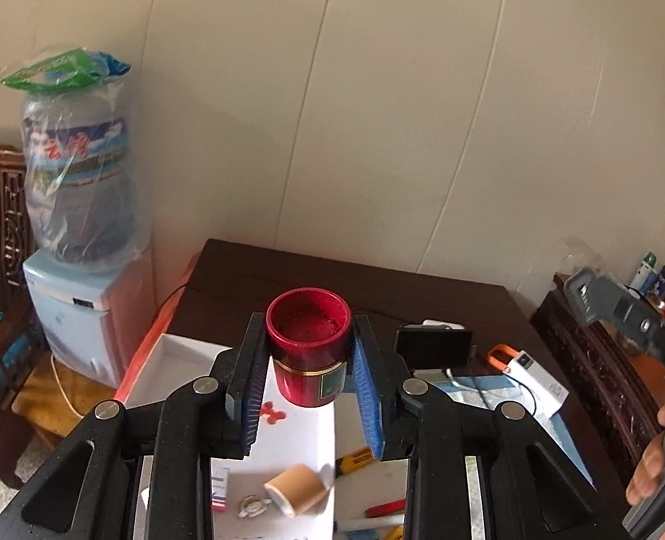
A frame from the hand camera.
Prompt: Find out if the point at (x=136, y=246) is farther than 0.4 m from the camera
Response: Yes

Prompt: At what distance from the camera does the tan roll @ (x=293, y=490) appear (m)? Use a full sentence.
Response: Relative to the camera, the tan roll @ (x=293, y=490) sits at a depth of 0.285 m.

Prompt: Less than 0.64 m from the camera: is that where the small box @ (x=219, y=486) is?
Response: Yes

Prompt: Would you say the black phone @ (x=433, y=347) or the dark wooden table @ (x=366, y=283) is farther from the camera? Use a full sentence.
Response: In this photo, of the black phone @ (x=433, y=347) and the dark wooden table @ (x=366, y=283), the more distant one is the dark wooden table.

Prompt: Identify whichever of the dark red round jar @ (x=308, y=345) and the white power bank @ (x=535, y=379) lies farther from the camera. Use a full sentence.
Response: Of the dark red round jar @ (x=308, y=345) and the white power bank @ (x=535, y=379), the camera is farther from the white power bank.

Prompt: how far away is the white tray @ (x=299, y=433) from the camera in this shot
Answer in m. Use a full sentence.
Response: The camera is separated from the white tray @ (x=299, y=433) by 0.395 m.

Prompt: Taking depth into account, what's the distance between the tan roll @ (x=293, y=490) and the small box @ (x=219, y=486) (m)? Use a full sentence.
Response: The real-world distance between the tan roll @ (x=293, y=490) and the small box @ (x=219, y=486) is approximately 0.077 m.

